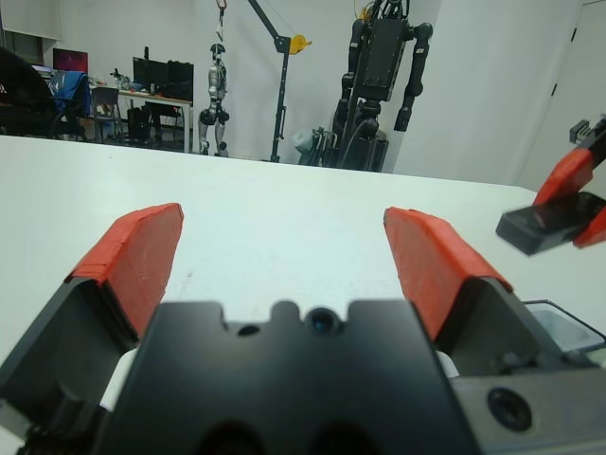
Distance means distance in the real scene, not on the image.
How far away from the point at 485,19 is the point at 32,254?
10.752ft

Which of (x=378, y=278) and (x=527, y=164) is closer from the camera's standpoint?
(x=378, y=278)

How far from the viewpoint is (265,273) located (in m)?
0.246

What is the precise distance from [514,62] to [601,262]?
299.0 cm

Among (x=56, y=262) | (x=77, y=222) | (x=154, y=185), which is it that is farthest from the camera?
(x=154, y=185)

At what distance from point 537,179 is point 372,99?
2.045 m

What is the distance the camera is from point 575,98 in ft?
7.569

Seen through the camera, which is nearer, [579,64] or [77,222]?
[77,222]

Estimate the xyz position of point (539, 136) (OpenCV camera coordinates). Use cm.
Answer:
(239.3, -96.8, 264.6)

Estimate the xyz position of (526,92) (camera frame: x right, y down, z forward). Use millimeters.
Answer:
(2168, -1323, 2511)

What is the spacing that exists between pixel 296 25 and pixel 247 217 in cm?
309.6

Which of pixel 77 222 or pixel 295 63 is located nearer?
pixel 77 222

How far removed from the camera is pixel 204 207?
0.377 metres

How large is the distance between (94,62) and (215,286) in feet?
13.493

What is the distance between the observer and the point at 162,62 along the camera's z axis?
3.106 metres

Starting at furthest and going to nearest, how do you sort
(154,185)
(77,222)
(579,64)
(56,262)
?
(579,64) → (154,185) → (77,222) → (56,262)

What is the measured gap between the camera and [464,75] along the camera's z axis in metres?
2.434

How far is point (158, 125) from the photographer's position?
127.21 inches

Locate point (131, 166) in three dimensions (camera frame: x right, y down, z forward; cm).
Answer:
(-28.4, -13.4, 52.1)

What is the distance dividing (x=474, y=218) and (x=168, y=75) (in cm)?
348.6

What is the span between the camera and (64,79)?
2.130m

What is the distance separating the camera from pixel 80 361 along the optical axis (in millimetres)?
68

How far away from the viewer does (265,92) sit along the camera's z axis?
294.3cm
